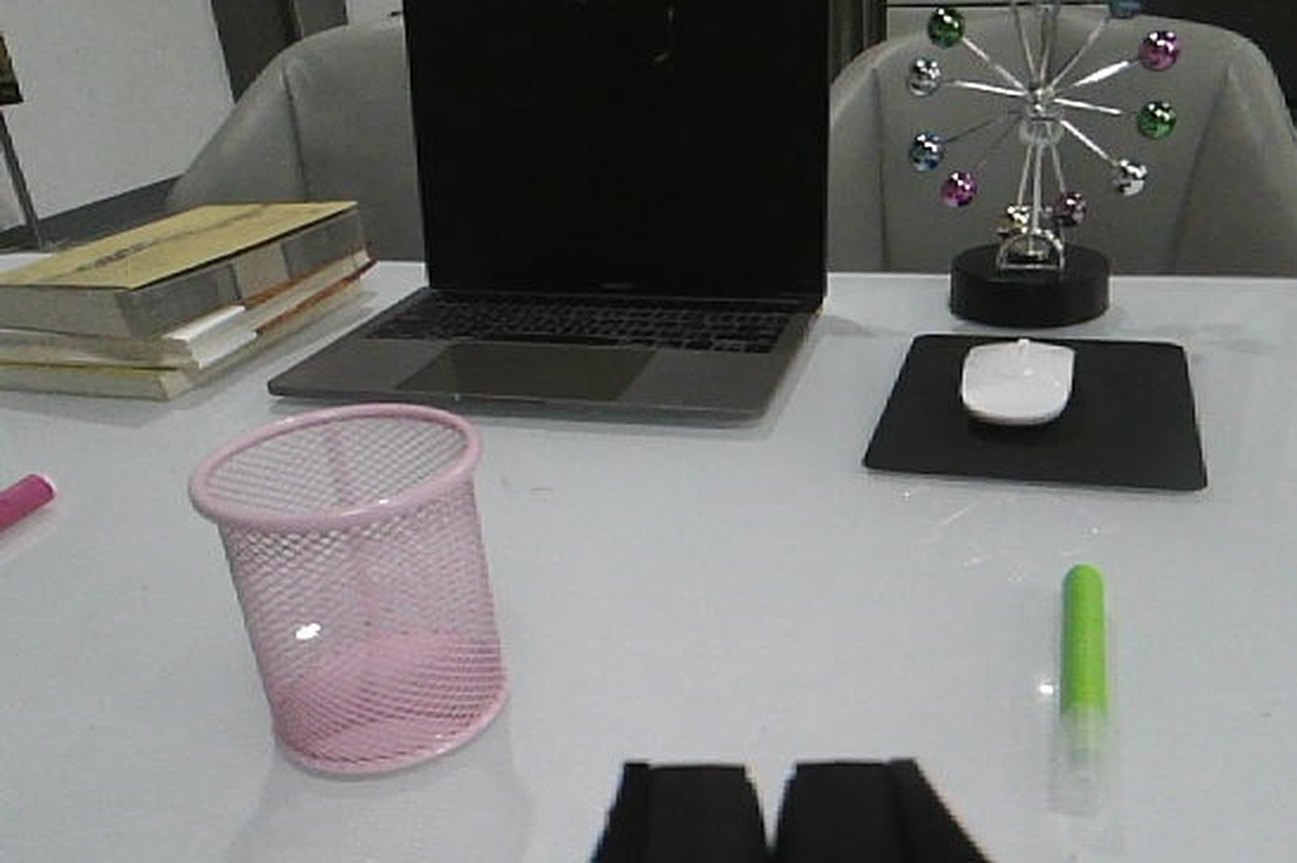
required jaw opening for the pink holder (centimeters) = 7.7
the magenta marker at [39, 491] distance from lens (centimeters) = 57.7
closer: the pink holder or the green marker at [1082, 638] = pink holder
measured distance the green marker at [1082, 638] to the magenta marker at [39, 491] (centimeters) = 49.7
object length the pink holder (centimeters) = 12.6
